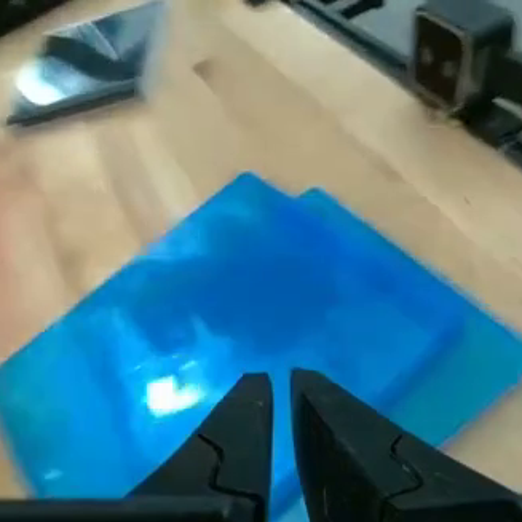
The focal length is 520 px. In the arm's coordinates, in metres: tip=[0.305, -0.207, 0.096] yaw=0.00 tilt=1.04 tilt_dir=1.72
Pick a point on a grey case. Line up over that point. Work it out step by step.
Grey case: pixel (90, 64)
Spot straight below the gripper: (329, 518)
Gap right in the image ≈ -0.154 m
Gap up in the image ≈ 0.370 m
Image right, in the arm's axes = (cos(yaw), sin(yaw)) = (cos(0.00), sin(0.00)) = (1.000, 0.000)
Image up, in the arm's axes = (-sin(yaw), cos(yaw)) = (0.000, 1.000)
Move = gap right × image right + gap up × image up = -0.154 × (1.000, 0.000) + 0.370 × (0.000, 1.000) = (-0.154, 0.370) m
Goal = tip + move = (0.305, -0.207) + (-0.154, 0.370) = (0.151, 0.163) m
Length of the move = √((-0.154)² + 0.370²) = 0.401 m
Lined up before the move (within 0.02 m)? 0.401 ≥ 0.02, so no
